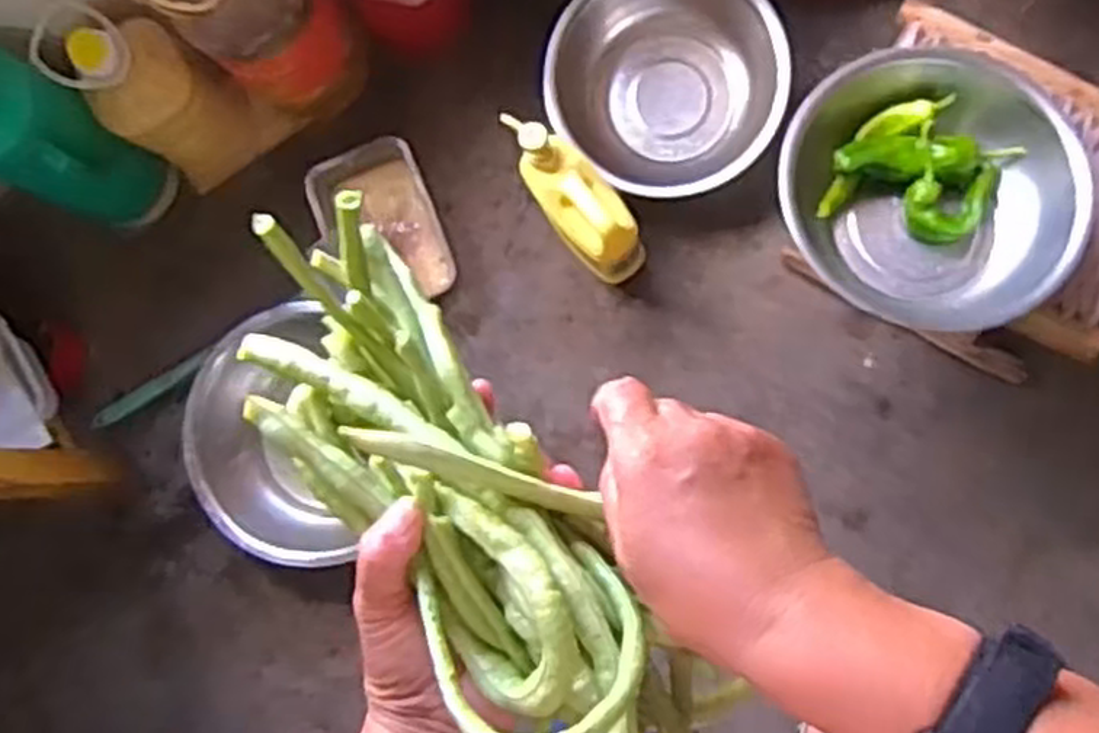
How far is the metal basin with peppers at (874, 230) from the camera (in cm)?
99.4
